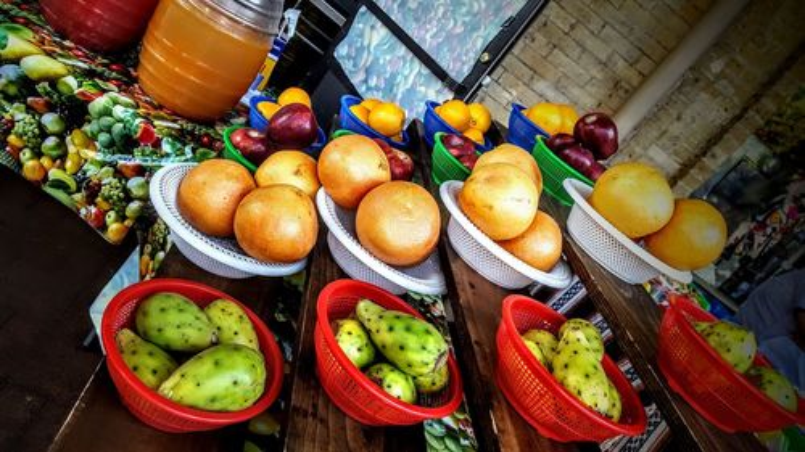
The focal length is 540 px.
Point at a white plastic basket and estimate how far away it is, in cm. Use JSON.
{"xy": [203, 243], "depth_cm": 61.4}
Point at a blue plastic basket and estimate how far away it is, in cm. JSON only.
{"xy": [264, 126], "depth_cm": 96.1}
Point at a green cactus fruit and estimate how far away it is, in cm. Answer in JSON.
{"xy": [218, 380], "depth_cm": 45.0}
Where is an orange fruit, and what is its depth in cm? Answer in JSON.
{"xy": [689, 235], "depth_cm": 63.1}
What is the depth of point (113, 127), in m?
0.837
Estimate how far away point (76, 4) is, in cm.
83.4
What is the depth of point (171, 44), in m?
0.808
